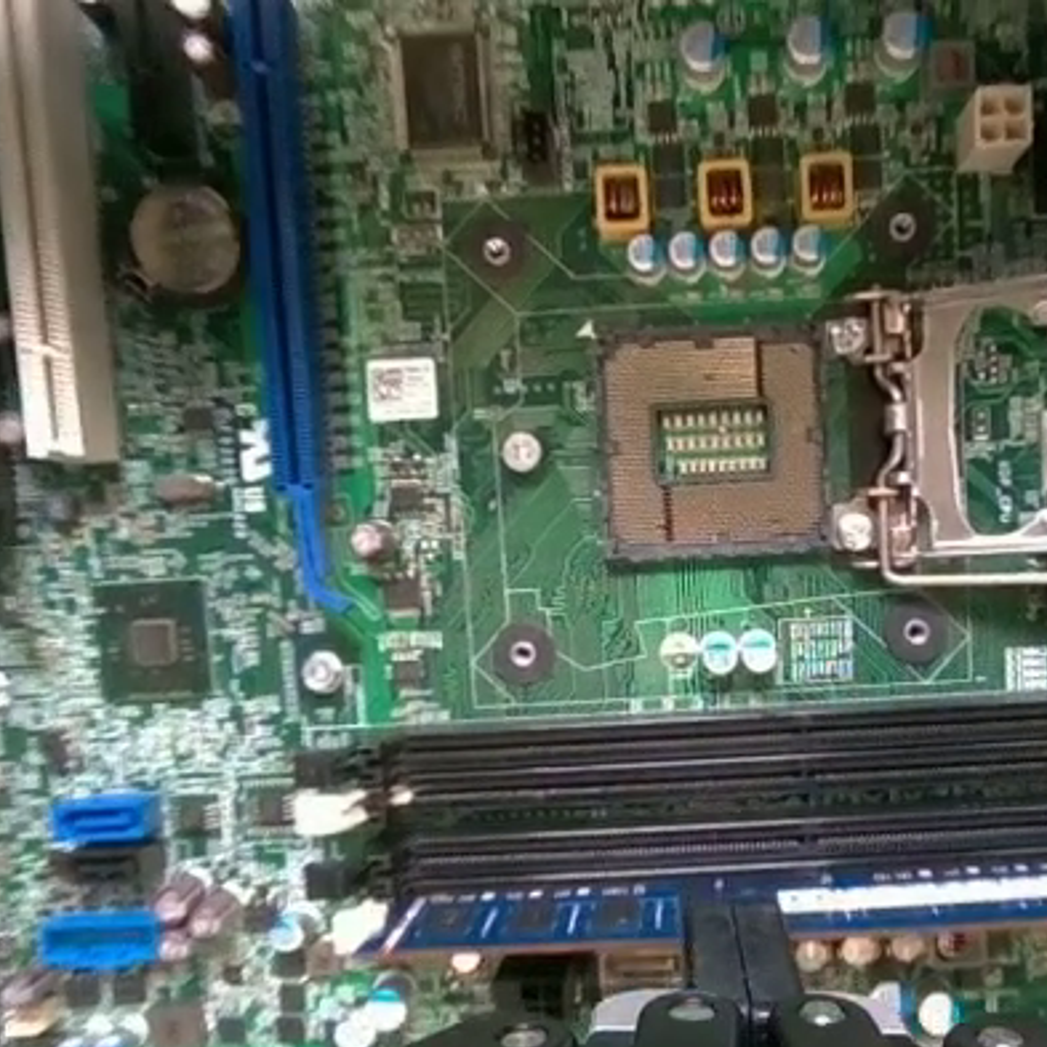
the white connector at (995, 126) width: 0.5 inches.
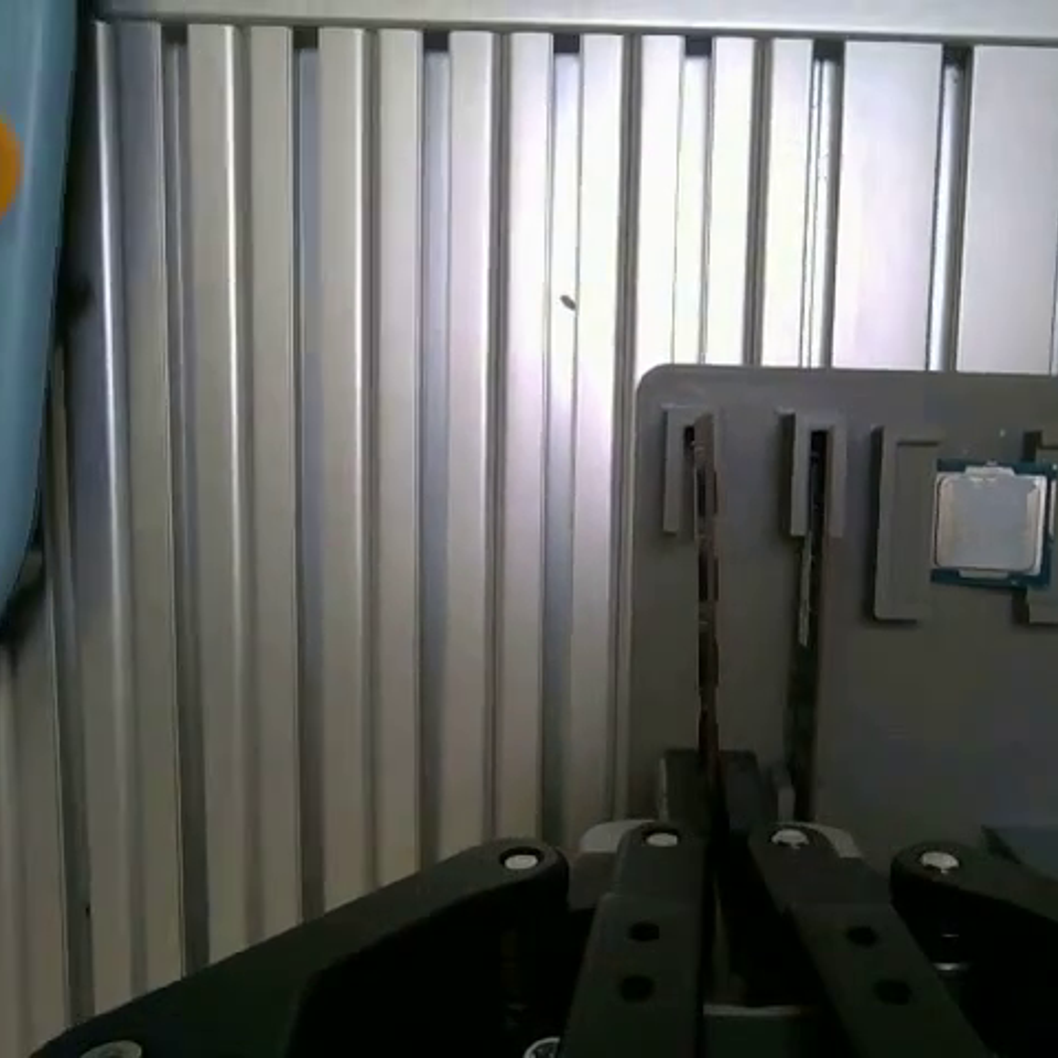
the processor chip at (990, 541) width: 1.3 inches.
